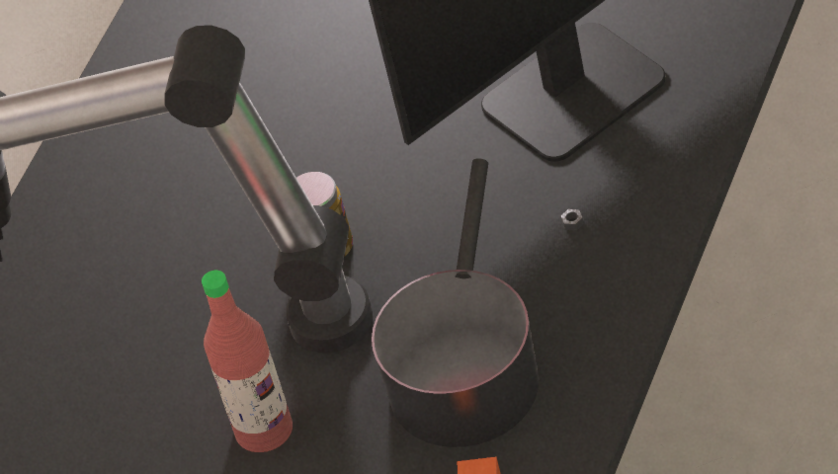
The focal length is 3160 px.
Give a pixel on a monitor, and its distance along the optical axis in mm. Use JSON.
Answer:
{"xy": [493, 42], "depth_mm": 4175}

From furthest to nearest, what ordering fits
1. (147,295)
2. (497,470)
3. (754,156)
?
(754,156) → (147,295) → (497,470)

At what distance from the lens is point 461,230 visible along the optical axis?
406.6 cm

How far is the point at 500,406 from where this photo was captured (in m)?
3.950

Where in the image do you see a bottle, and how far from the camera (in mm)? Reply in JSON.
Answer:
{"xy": [244, 371], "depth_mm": 3915}

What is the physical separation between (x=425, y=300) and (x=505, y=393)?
0.631ft

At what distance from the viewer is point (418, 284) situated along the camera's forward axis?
4035mm

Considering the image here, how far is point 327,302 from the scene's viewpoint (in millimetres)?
4084

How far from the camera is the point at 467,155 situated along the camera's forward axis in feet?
14.156

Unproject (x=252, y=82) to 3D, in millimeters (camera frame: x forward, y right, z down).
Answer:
(4476, -236, -219)

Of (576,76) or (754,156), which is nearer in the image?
(576,76)

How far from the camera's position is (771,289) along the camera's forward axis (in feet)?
17.341

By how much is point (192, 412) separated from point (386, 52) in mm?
532

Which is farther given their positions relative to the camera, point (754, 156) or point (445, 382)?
point (754, 156)

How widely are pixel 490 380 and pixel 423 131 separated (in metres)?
0.427

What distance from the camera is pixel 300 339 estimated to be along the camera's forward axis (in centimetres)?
412.2

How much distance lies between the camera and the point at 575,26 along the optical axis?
4290 mm

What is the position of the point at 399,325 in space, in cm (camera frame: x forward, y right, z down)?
(405.5, -2.5, 11.4)

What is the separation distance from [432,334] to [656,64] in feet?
1.767
